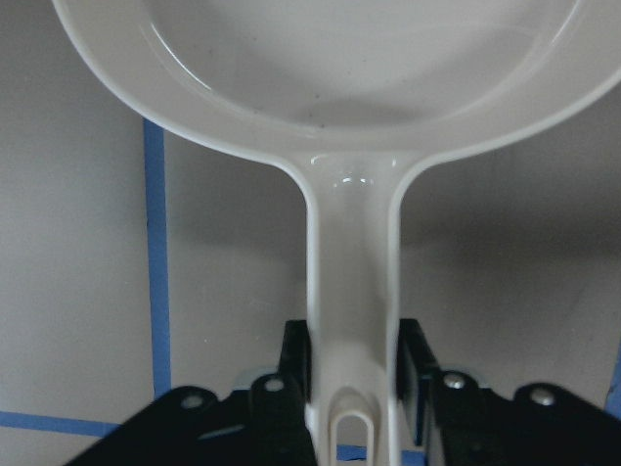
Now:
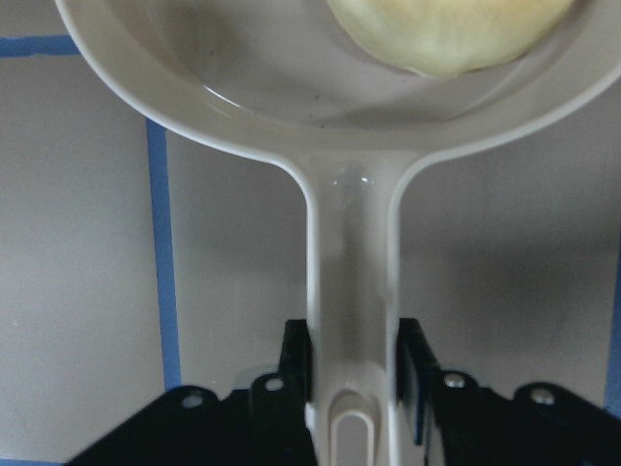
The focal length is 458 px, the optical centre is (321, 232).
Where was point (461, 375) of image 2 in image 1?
on the gripper
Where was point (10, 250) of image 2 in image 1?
out of view
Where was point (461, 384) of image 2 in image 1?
on the gripper
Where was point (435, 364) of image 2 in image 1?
on the gripper
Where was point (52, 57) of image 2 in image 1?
out of view
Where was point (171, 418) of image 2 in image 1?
on the gripper
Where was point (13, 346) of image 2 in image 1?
out of view
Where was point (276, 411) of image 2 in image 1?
on the gripper
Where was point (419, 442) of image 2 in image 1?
on the gripper
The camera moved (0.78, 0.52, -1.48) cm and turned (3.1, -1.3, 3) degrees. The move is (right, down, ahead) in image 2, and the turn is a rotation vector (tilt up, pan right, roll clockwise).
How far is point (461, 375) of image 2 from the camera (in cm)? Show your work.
Match in image 1: it moves with the camera, so can't triangulate
Depth ≈ 11.1 cm
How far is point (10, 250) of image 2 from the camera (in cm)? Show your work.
Match in image 1: out of view, so can't triangulate
Depth ≈ 24.4 cm
